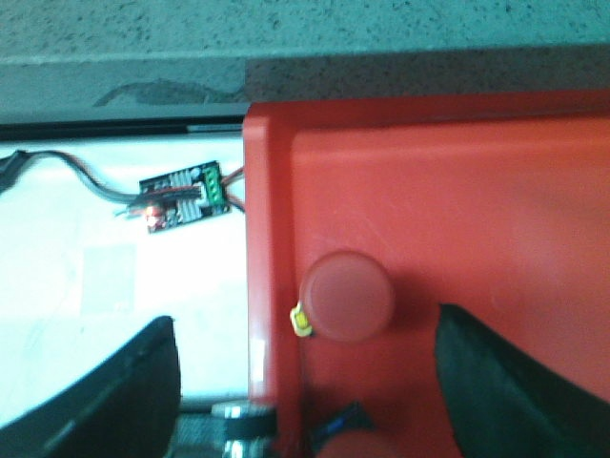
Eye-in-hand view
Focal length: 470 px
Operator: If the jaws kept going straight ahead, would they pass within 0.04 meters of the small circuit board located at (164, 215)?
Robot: Nope.
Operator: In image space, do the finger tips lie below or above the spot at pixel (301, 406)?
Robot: Above.
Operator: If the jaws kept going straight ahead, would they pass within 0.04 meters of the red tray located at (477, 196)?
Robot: Nope.
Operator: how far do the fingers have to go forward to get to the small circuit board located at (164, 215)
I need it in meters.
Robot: About 0.161 meters.
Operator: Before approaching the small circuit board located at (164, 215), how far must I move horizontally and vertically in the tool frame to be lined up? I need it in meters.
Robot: Left: 0.085 meters, down: 0.025 meters.
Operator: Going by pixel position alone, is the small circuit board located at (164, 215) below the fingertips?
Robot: Nope.
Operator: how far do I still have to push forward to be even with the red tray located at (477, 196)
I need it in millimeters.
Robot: About 159 millimeters.
